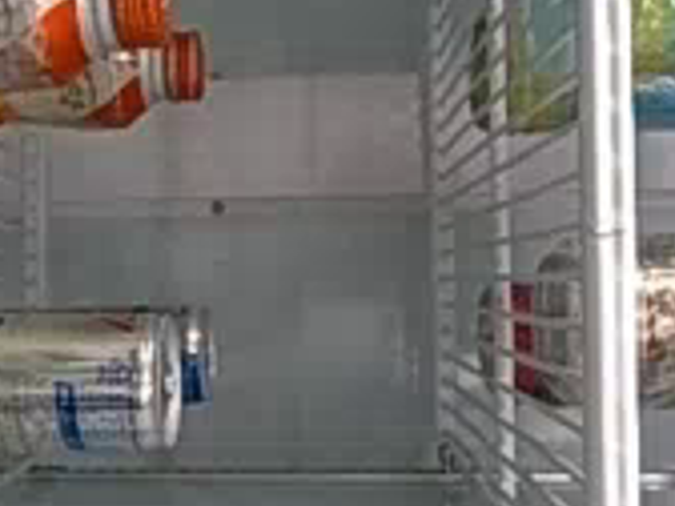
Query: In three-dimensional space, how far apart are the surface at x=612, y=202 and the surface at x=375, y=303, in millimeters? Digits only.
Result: 344
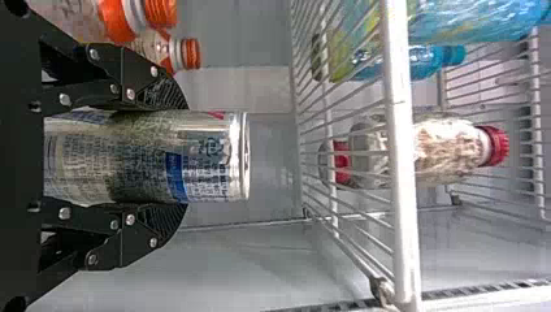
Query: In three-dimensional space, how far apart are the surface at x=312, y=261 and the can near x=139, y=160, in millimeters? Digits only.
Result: 220
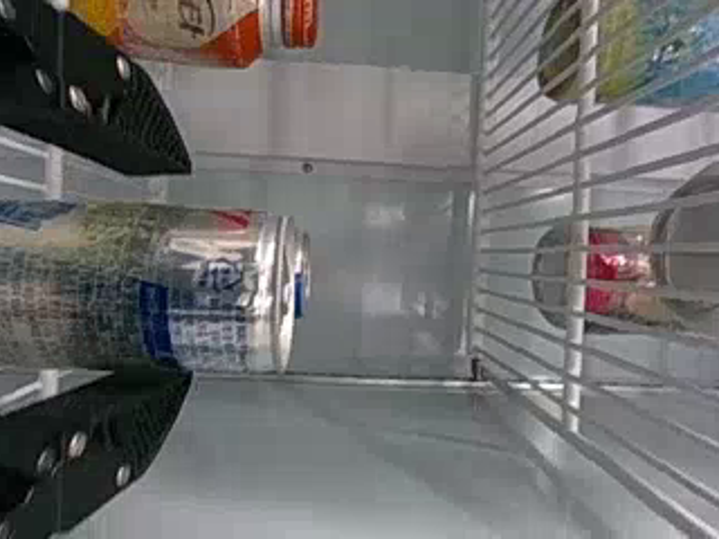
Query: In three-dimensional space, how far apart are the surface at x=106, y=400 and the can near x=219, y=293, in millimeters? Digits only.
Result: 43
